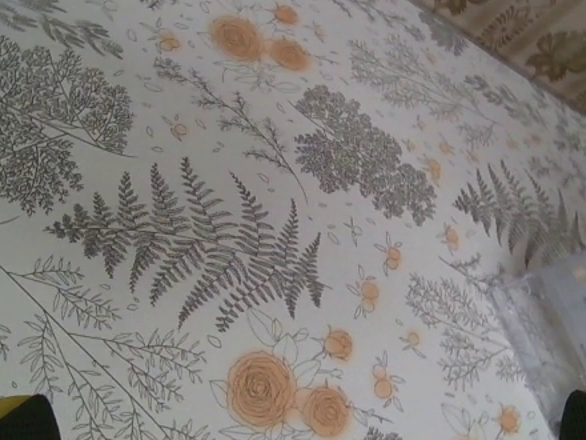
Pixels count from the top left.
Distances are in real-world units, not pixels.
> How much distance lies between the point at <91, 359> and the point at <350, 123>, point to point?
About 9.6 inches
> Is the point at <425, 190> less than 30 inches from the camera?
Yes
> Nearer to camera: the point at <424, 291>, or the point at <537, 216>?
The point at <424, 291>
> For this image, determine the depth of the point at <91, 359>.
About 9.7 inches
